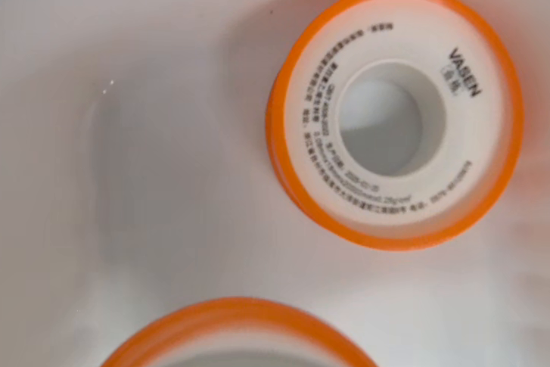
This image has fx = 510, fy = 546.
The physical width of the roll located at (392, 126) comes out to 7.0 cm.
